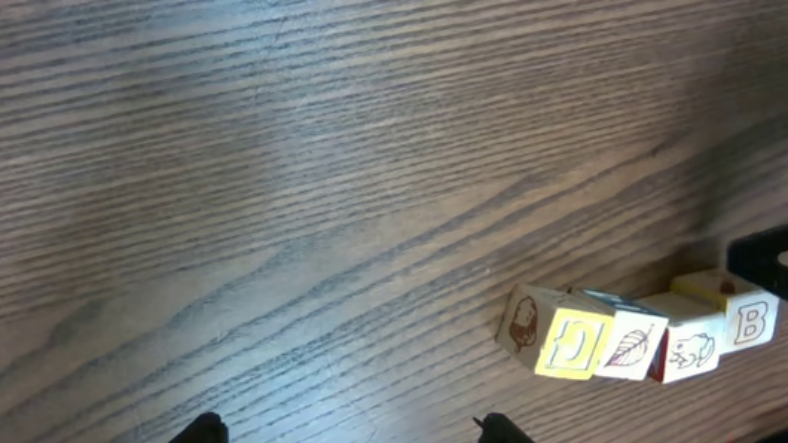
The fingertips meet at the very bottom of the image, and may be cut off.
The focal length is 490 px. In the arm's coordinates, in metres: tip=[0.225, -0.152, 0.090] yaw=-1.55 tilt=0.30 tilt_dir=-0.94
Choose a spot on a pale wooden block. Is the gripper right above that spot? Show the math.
Pale wooden block: at (745, 302)
Where the gripper would land: (280, 282)
Error right in the picture: about 0.204 m
Error up in the picture: about -0.013 m
Picture right, in the arm's axes = (cos(yaw), sin(yaw)) = (cos(-1.55), sin(-1.55)) = (0.021, -1.000)
Picture up, in the arm's axes = (-sin(yaw), cos(yaw)) = (1.000, 0.021)
Move = error right * picture right + error up * picture up = 0.204 * (0.021, -1.000) + (-0.013) * (1.000, 0.021) = (-0.009, -0.204) m
New position = tip + move = (0.225, -0.152) + (-0.009, -0.204) = (0.216, -0.356) m
Length of the move = sqrt((-0.009)^2 + (-0.204)^2) = 0.204 m
Lined up (within 0.02 m)? 0.204 >= 0.02, so no
